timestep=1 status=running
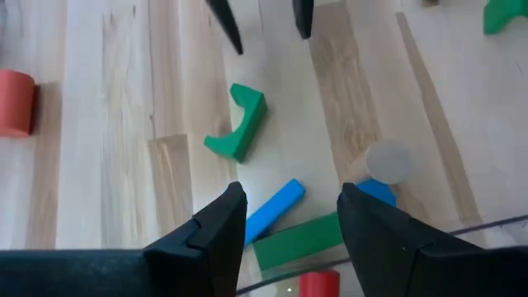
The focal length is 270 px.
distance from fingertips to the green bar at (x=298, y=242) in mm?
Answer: 111 mm
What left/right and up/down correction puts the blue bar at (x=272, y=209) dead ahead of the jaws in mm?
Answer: 6 mm left, then 58 mm down
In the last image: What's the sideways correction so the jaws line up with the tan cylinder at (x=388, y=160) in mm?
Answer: 68 mm right
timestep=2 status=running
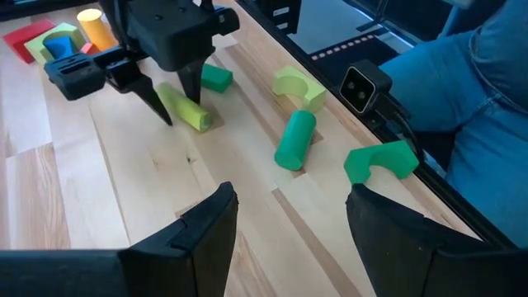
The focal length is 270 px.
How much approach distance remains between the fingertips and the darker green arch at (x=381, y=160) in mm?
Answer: 155 mm
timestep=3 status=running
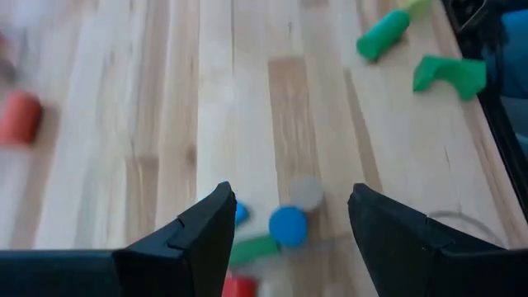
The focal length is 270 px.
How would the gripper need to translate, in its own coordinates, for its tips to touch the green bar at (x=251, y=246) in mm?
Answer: 25 mm left, then 111 mm down, then 104 mm forward
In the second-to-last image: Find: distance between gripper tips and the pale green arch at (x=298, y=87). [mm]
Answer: 238 mm
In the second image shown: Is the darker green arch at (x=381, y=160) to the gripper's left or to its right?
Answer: right
